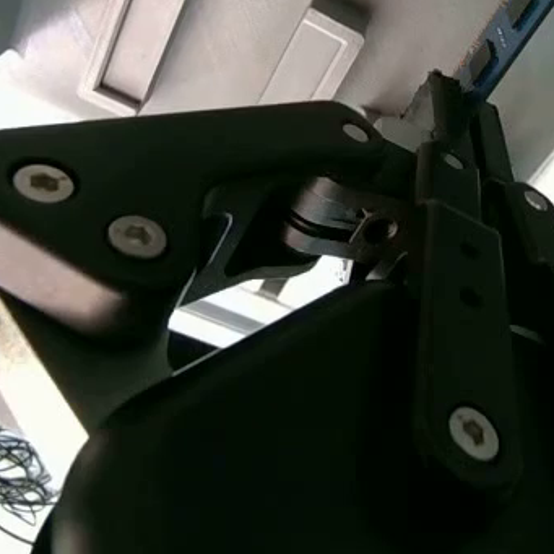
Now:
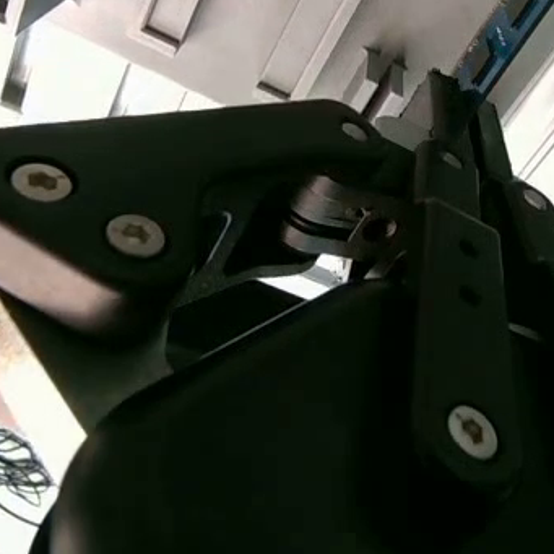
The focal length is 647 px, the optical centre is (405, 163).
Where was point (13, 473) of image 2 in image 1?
[9, 492]
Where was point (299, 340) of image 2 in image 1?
on the gripper
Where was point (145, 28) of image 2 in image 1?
[99, 86]
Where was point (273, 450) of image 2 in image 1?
on the gripper
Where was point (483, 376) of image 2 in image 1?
on the gripper
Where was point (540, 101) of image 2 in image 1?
out of view
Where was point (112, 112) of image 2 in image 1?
hidden
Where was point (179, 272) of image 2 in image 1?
on the gripper
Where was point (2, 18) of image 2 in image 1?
out of view
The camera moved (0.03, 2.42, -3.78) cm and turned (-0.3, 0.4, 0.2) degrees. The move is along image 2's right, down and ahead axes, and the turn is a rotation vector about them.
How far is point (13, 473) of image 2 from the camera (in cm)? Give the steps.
Same point in image 1: (9, 492)
Lens distortion: too large to triangulate
Depth: about 161.4 cm
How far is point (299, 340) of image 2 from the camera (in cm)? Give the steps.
Same point in image 1: it moves with the camera, so can't triangulate
Depth: about 7.5 cm
